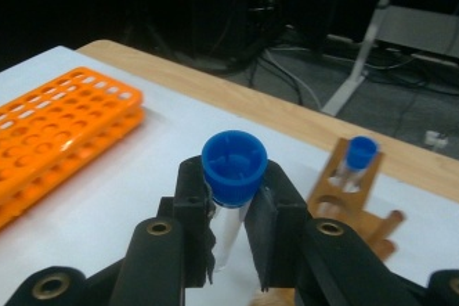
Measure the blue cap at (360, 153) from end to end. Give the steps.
Physical size ≈ 2.0 cm
Edges: (357, 169), (365, 138)
Size in pixels = √((365 - 357)² + (169 - 138)²) = 32 px
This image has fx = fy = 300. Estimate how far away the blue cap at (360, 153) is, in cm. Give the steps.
Distance from the camera = focal length × physical size / size in pixels = 300 × 2.0 / 32 = 18.8 cm
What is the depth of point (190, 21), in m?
1.486
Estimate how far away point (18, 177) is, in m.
0.277
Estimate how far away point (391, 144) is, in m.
0.390
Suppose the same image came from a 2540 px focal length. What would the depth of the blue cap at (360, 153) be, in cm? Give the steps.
Distance from the camera = focal length × physical size / size in pixels = 2540 × 2.0 / 32 = 158.8 cm
